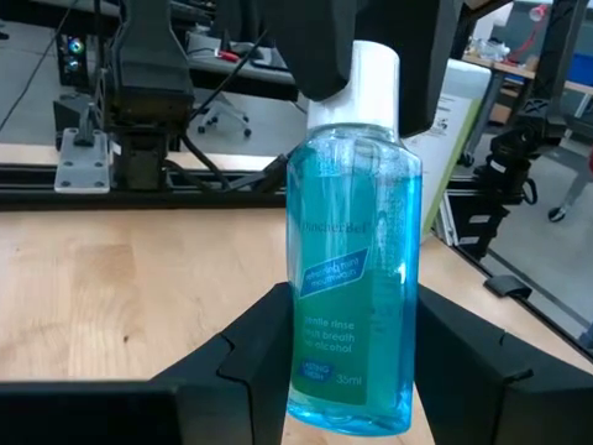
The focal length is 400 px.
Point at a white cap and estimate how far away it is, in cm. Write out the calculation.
Position in the image: (370, 85)
Endpoints: (352, 122), (360, 41)
Size in the image = √((360 − 352)² + (122 − 41)²) = 81 px
True size ≈ 1.9 cm
Depth = focal length × true size / size in the image = 400 × 1.9 / 81 = 9.4 cm
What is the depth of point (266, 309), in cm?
8.7
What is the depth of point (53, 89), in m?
3.338
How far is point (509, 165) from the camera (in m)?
0.676
